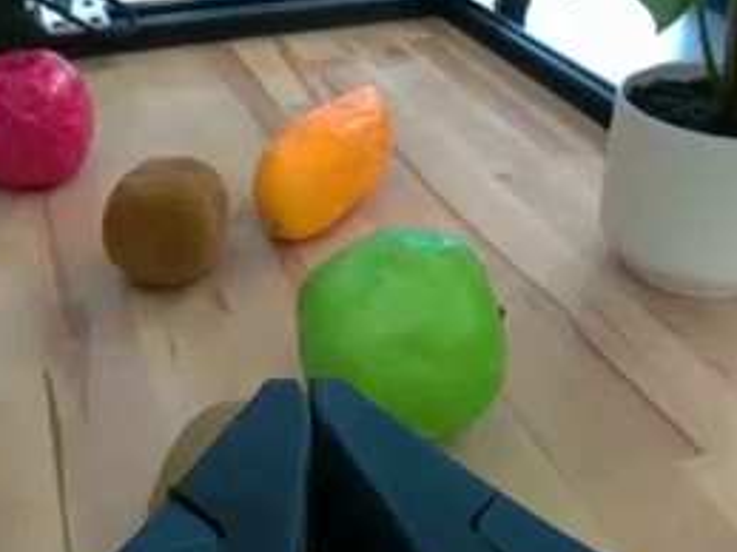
Question: For this image, determine the depth of pixel [579, 479]. Roughly is fine. Say it as you would aloud.
Answer: three hundred forty-four millimetres

Question: Estimate depth: pixel [707, 399]. Roughly is fine. Say it as you would aloud.
Answer: three hundred eighty-five millimetres

Question: How far from pixel [305, 490] is pixel [527, 268]? Roughly is fine. Say it as you would aloud.
Answer: three hundred ninety-two millimetres

Question: How far is pixel [55, 462] from pixel [707, 399]? Roughly is fine. Say it as you would aloud.
Answer: two hundred fifty-four millimetres

Question: Is pixel [527, 268] further back in the scene than pixel [544, 38]? True or false?
Answer: false

Question: Pixel [530, 328] — depth? Roughly is fine. Say it as you would aloud.
Answer: four hundred twenty-two millimetres

Question: Find which of pixel [305, 490] and pixel [55, 462] lies farther from the camera.
Answer: pixel [55, 462]

